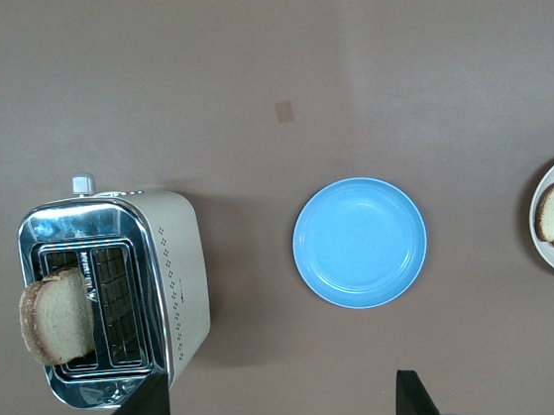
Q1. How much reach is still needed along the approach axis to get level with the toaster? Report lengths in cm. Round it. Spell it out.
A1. Twenty-six centimetres.

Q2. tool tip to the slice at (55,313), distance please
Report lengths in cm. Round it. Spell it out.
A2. Thirty-five centimetres.

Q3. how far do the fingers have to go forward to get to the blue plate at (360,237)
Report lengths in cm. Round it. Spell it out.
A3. Forty-two centimetres.

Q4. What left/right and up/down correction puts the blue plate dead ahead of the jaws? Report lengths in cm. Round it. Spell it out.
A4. Nine centimetres to the right, then two centimetres up.

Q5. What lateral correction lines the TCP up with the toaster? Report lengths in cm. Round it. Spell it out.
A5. Eighteen centimetres to the left.

